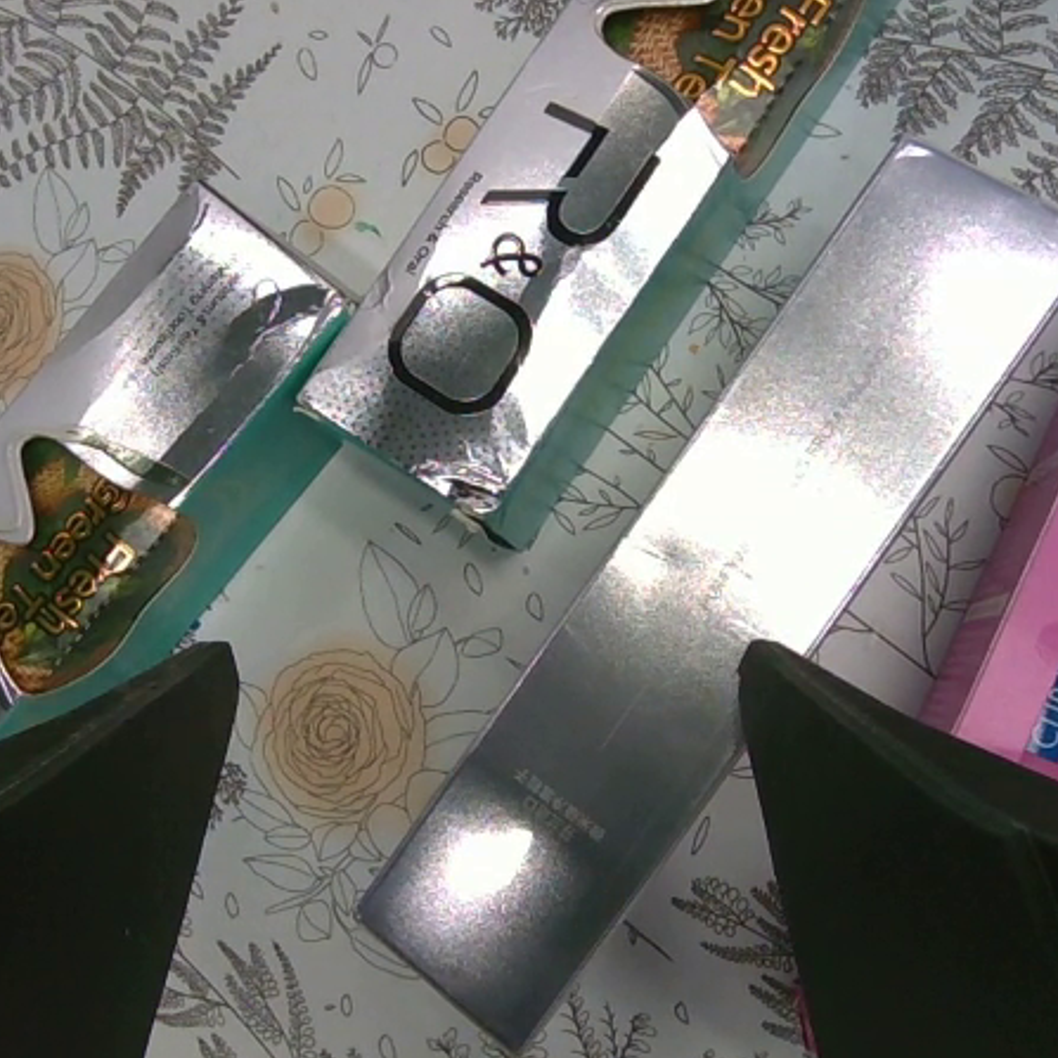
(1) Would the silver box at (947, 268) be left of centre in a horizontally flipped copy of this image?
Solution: yes
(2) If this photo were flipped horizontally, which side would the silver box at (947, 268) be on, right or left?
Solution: left
